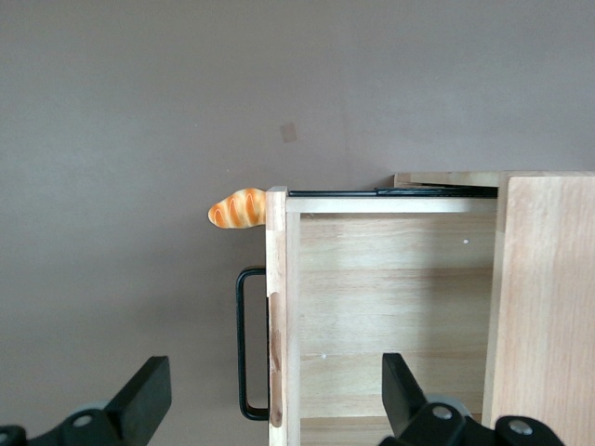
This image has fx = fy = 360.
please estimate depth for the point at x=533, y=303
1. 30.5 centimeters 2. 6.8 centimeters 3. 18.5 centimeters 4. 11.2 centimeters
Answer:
1
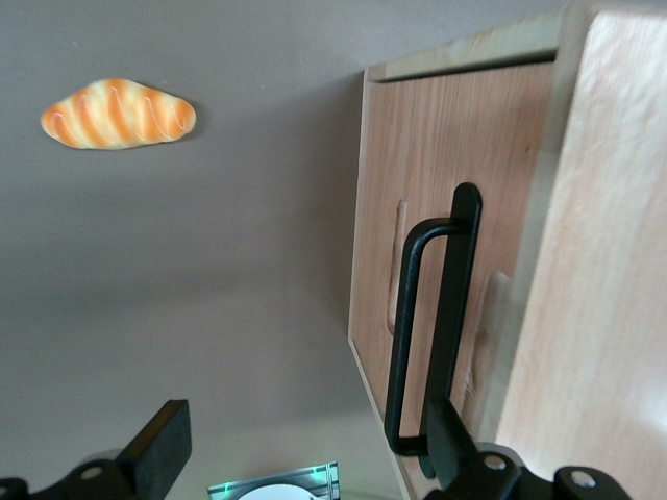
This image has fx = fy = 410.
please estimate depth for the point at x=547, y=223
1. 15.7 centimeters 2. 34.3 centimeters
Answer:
1
